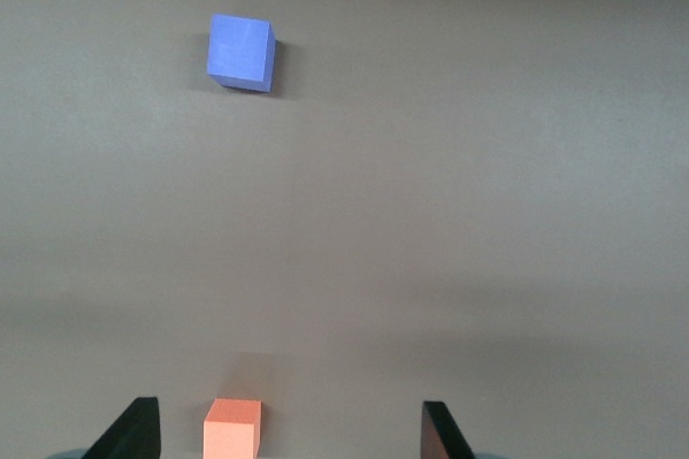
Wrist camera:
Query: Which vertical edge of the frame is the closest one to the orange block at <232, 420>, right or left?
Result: left
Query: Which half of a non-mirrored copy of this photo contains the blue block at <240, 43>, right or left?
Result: left
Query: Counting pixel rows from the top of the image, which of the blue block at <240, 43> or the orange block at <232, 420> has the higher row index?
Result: the orange block
